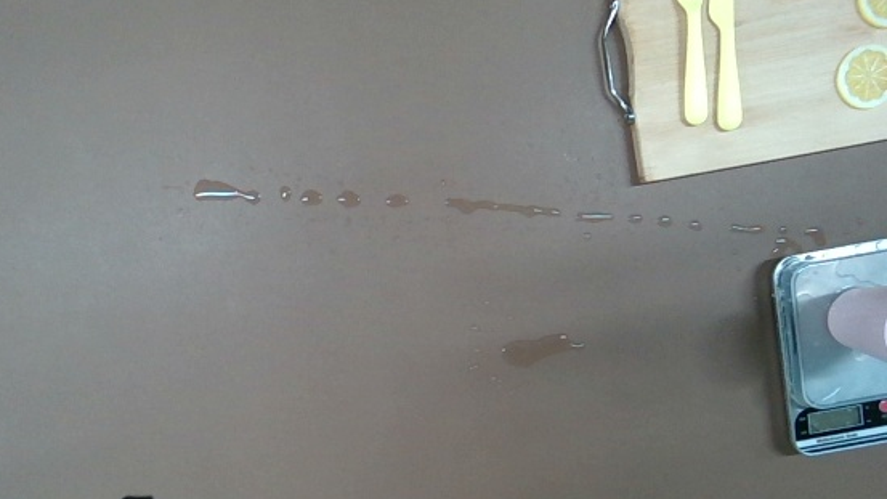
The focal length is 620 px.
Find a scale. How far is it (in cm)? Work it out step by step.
Pixel: (834, 384)
Edge pixels: (829, 249), (829, 451)
Span in pixels = 451 - 249 = 202 px
Physical span ≈ 20.3 cm
Distance from the camera = focal length · physical span / span in pixels = 620 · 20.3 / 202 = 62.3 cm
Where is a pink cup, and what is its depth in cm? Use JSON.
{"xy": [857, 320], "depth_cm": 54.8}
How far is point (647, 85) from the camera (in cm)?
58.6
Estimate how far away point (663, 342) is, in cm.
62.5
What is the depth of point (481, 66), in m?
0.59
